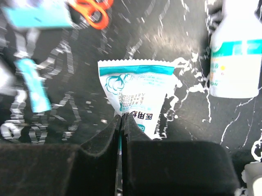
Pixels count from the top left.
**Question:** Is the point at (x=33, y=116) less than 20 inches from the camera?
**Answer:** Yes.

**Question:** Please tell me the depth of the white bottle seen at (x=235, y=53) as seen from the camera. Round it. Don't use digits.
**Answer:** Six inches.

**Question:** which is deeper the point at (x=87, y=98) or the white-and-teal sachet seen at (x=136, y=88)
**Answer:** The point at (x=87, y=98).

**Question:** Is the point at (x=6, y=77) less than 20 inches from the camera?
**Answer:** Yes.

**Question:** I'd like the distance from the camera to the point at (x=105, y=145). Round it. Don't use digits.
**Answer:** Three inches.

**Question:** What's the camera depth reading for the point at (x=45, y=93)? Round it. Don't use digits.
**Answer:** Nine inches.

